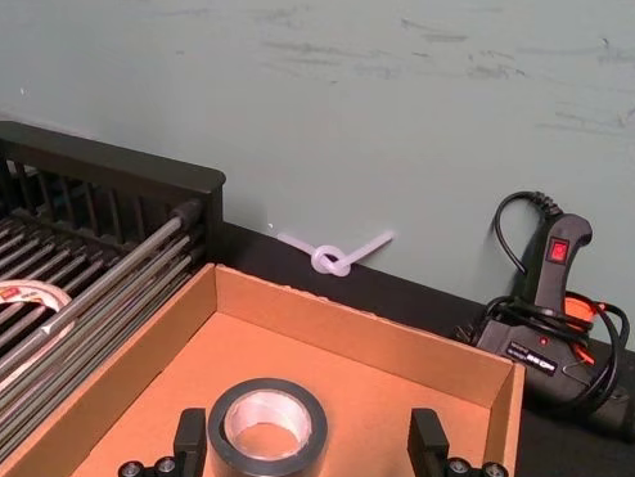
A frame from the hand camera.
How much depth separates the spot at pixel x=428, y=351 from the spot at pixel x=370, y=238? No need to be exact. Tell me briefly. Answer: The spot at pixel x=370, y=238 is 4 inches farther back.
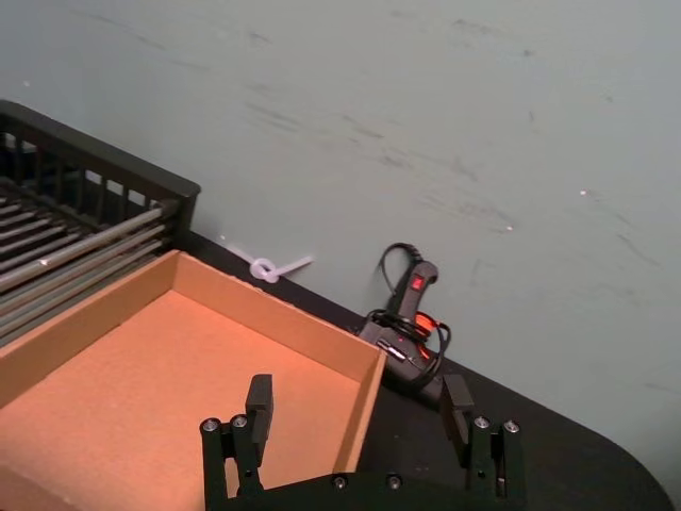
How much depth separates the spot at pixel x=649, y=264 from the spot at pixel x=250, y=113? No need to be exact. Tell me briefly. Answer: The spot at pixel x=250, y=113 is 3 inches farther back.
